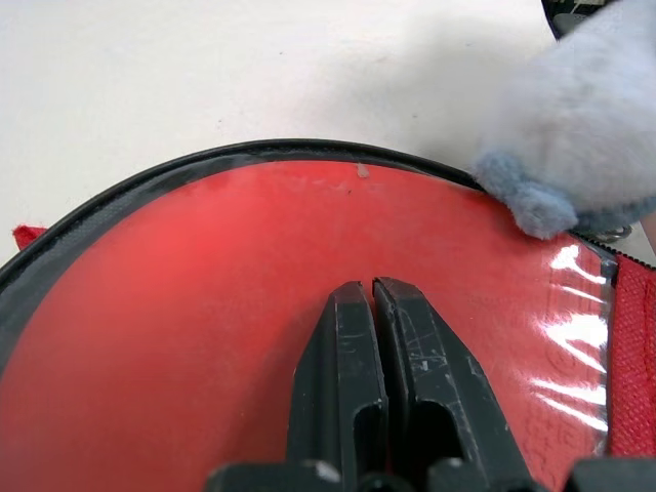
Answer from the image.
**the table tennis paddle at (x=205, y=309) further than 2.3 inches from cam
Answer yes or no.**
Yes.

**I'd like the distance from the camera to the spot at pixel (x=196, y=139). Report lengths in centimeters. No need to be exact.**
18 centimeters.

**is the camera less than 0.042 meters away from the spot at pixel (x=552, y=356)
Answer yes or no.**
No.

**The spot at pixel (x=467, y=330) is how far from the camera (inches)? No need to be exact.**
4 inches.

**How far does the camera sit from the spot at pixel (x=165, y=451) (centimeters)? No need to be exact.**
9 centimeters.

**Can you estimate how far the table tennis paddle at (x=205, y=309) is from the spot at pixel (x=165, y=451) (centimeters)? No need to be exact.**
3 centimeters.

